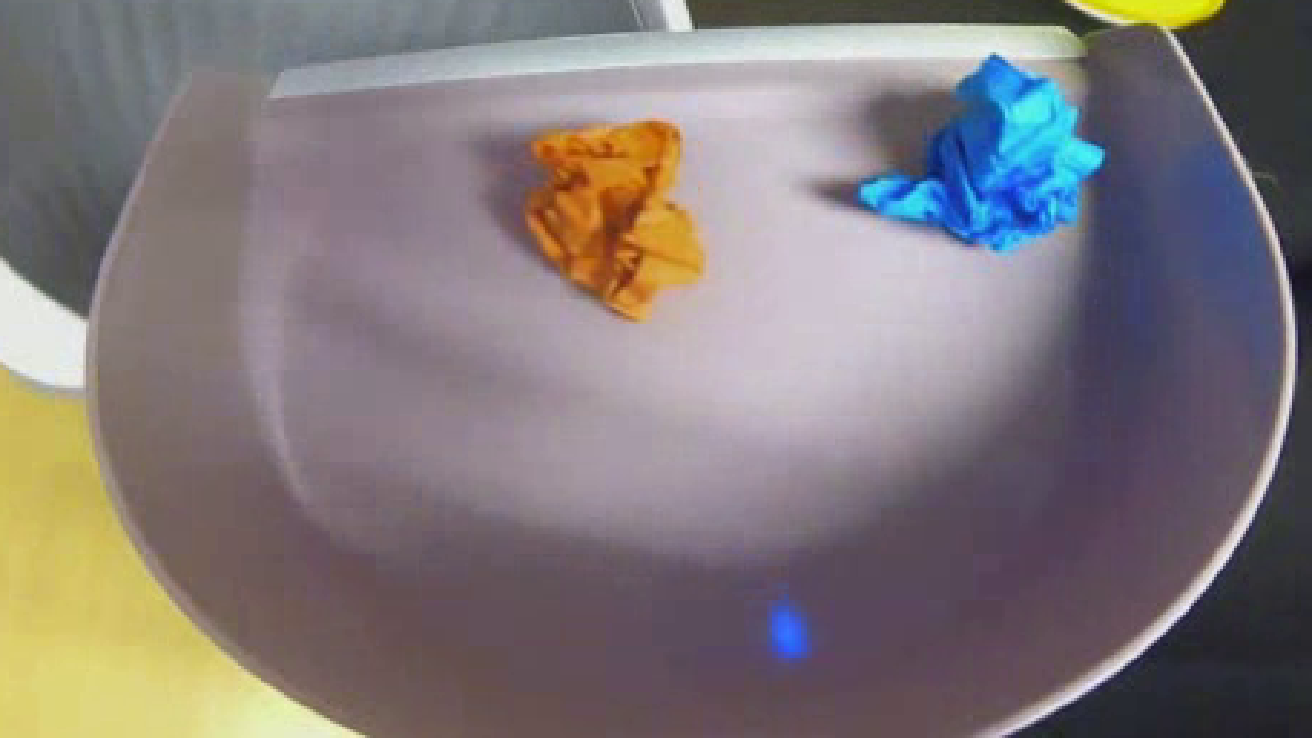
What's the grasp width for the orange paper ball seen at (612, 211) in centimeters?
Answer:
2.9 cm
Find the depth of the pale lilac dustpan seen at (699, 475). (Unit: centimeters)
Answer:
16.2 cm
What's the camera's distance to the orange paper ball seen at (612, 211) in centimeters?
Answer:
16.6 cm
